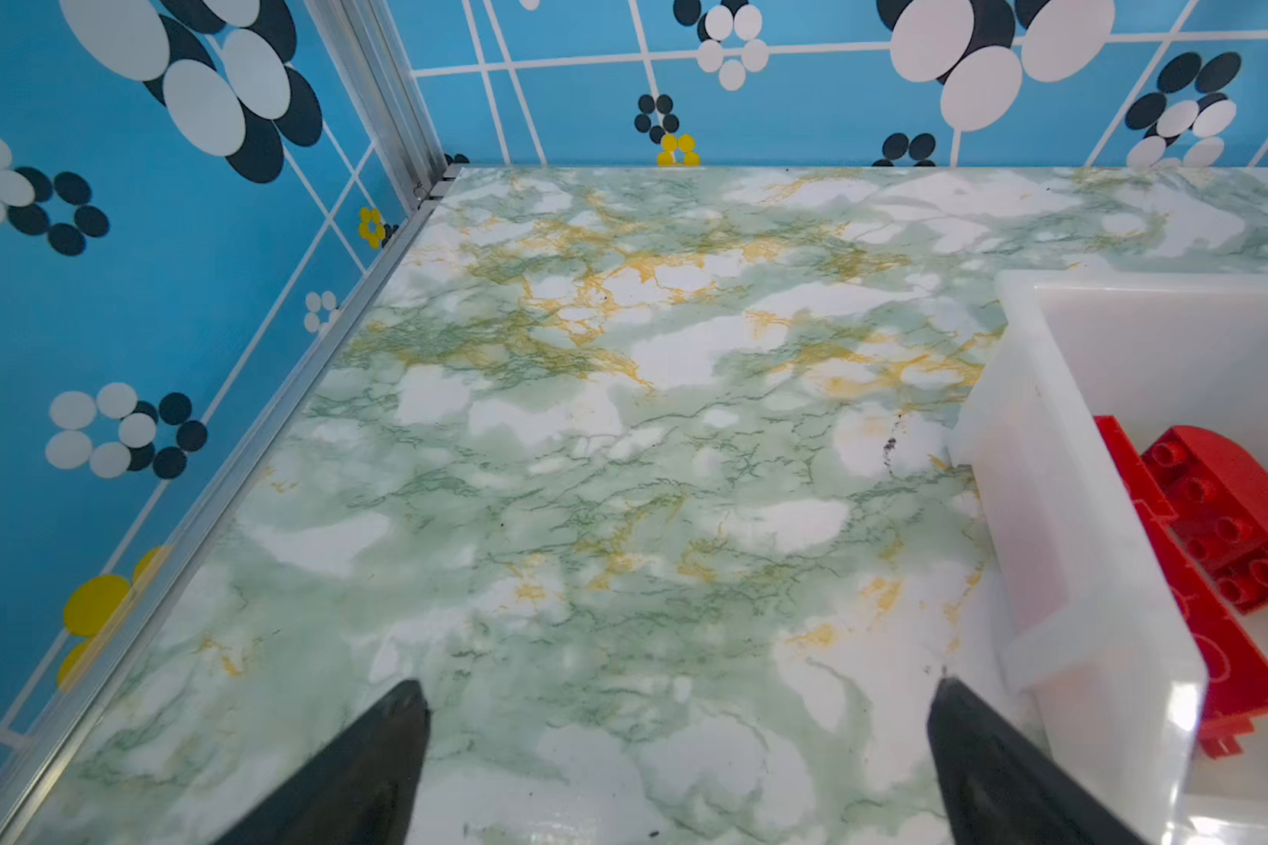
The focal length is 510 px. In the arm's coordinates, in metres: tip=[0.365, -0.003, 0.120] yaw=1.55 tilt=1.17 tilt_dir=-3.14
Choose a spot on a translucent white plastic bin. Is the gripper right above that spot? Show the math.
Translucent white plastic bin: at (1246, 356)
Spot straight below the gripper: (687, 789)
Error right in the picture ≈ 0.236 m
Error up in the picture ≈ 0.129 m
Picture right, in the arm's axes = (cos(yaw), sin(yaw)) = (cos(1.55), sin(1.55)) = (0.021, 1.000)
Picture up, in the arm's axes = (-sin(yaw), cos(yaw)) = (-1.000, 0.021)
Move = error right × picture right + error up × picture up = 0.236 × (0.021, 1.000) + 0.129 × (-1.000, 0.021) = (-0.124, 0.239) m
New position = tip + move = (0.365, -0.003) + (-0.124, 0.239) = (0.241, 0.236) m
Distance to move = √((-0.124)² + 0.239²) = 0.269 m
Lined up (within 0.02 m)? 0.269 ≥ 0.02, so no
